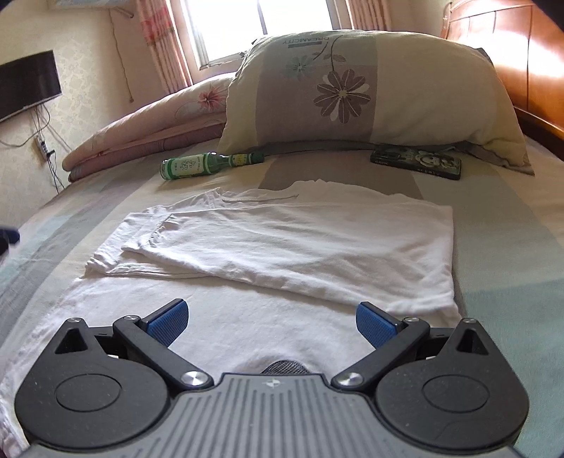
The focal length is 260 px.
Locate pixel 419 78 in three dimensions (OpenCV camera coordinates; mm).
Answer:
(269, -299, 355)

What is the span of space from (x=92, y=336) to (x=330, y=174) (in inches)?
15.63

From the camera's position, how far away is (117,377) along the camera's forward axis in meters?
0.049

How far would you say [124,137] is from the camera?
2.901ft

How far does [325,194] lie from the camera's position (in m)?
0.339

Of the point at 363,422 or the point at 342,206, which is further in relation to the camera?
the point at 342,206

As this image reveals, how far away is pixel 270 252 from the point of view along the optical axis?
0.269m

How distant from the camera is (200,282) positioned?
0.262 metres

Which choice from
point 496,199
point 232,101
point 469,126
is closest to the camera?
point 496,199

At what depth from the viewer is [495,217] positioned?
236 mm

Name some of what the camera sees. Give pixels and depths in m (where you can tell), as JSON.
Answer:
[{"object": "pillow", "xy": [370, 88], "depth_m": 0.395}, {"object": "striped bed", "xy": [511, 268]}, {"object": "green bottle", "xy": [208, 165], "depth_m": 0.530}, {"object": "dark phone case", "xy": [416, 163], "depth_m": 0.371}]

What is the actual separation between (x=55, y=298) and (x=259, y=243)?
12.93 inches

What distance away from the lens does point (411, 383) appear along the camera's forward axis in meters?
0.050

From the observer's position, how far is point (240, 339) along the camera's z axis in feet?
0.639

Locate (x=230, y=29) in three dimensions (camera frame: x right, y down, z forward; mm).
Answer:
(-426, -2122, 1964)

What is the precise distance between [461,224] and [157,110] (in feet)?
3.055

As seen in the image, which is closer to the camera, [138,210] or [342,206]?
[342,206]

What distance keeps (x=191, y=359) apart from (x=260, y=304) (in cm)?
7.6
